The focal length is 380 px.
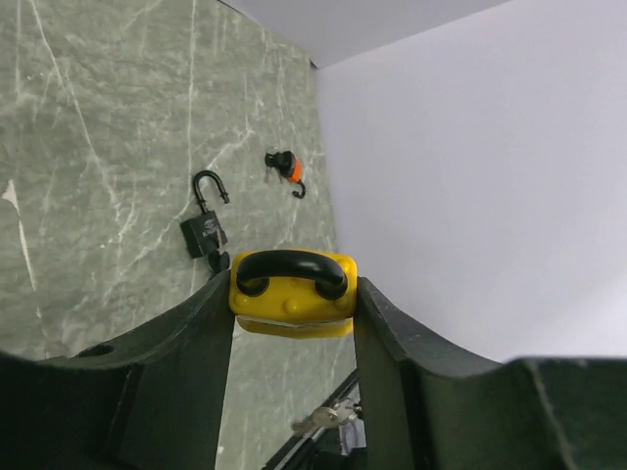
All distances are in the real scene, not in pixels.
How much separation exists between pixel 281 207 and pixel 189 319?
1.931 feet

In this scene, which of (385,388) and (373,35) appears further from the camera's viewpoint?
(373,35)

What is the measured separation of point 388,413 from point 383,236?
786mm

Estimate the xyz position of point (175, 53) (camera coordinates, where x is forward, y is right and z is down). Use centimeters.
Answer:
(50.2, -18.0, -24.3)

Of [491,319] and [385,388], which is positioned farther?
[491,319]

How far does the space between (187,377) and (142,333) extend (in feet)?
0.048

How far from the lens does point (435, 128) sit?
76.2 centimetres

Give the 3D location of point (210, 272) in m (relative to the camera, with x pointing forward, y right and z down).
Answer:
(0.517, -0.137, 0.047)

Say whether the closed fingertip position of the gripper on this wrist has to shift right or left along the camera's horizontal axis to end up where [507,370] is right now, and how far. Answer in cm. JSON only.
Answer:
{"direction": "right", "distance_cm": 2.4}

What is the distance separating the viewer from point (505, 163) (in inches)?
27.95

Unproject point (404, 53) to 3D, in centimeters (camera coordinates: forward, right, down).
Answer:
(77.1, 18.6, -37.3)

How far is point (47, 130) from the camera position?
358 millimetres

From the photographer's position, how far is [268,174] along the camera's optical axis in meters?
0.654

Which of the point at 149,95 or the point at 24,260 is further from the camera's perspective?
the point at 149,95

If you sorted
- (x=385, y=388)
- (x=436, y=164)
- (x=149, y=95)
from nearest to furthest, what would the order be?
(x=385, y=388), (x=149, y=95), (x=436, y=164)

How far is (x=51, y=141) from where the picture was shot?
1.180 feet

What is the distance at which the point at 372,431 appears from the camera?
94 millimetres

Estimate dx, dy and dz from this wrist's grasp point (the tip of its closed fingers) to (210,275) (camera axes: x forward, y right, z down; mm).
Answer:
(367, -132, 34)

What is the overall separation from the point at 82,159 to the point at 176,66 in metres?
0.195

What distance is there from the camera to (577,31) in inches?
24.82

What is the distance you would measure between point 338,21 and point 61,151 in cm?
54.4

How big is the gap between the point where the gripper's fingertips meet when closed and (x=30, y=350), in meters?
0.308

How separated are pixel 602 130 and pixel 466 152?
21.5 centimetres

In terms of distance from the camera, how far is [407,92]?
2.557 ft

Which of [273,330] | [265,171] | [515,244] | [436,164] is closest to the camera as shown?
[273,330]

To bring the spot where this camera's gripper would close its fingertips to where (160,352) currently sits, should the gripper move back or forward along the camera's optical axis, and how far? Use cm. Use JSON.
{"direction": "back", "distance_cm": 7.5}

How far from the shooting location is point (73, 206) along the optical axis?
37.2cm
